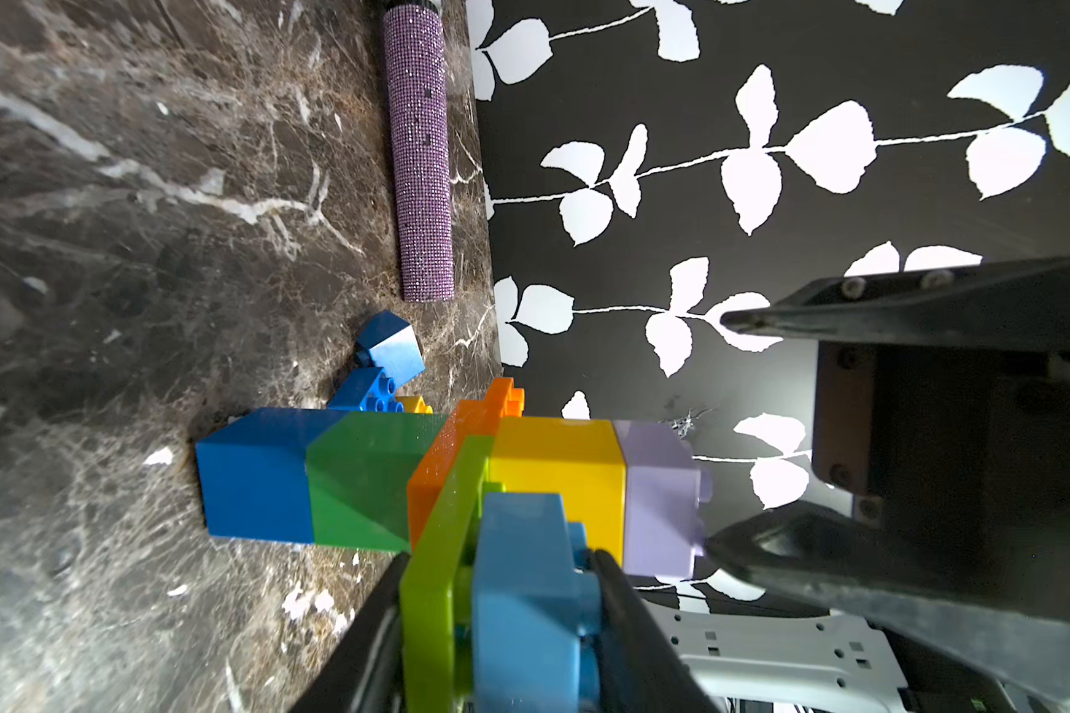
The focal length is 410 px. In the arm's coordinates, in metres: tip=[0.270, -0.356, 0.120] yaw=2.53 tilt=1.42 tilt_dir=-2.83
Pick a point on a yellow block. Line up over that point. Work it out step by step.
Yellow block: at (552, 456)
Spot straight below the gripper: (132, 563)
Offset right in the picture ≈ 0.014 m
Offset up in the picture ≈ 0.026 m
Picture right, in the arm's axes = (cos(yaw), sin(yaw)) = (cos(2.53), sin(2.53)) = (-0.819, 0.574)
Picture up, in the arm's axes = (-sin(yaw), cos(yaw)) = (-0.574, -0.819)
Move = offset right × picture right + offset up × picture up = 0.014 × (-0.819, 0.574) + 0.026 × (-0.574, -0.819) = (-0.026, -0.013) m
New position = tip + move = (0.270, -0.356) + (-0.026, -0.013) = (0.244, -0.369) m
Distance to move = √((-0.026)² + (-0.013)²) = 0.029 m
Lined up to begin with (within 0.02 m)? 0.029 ≥ 0.02, so no
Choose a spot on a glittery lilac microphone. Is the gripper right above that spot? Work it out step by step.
Glittery lilac microphone: at (413, 31)
Spot straight below the gripper: (132, 563)
Offset right in the picture ≈ 0.043 m
Offset up in the picture ≈ 0.290 m
Picture right, in the arm's axes = (cos(yaw), sin(yaw)) = (cos(2.53), sin(2.53)) = (-0.819, 0.574)
Picture up, in the arm's axes = (-sin(yaw), cos(yaw)) = (-0.574, -0.819)
Move = offset right × picture right + offset up × picture up = 0.043 × (-0.819, 0.574) + 0.290 × (-0.574, -0.819) = (-0.202, -0.213) m
New position = tip + move = (0.270, -0.356) + (-0.202, -0.213) = (0.068, -0.569) m
Distance to move = √((-0.202)² + (-0.213)²) = 0.294 m
Lined up (within 0.02 m)? 0.294 ≥ 0.02, so no
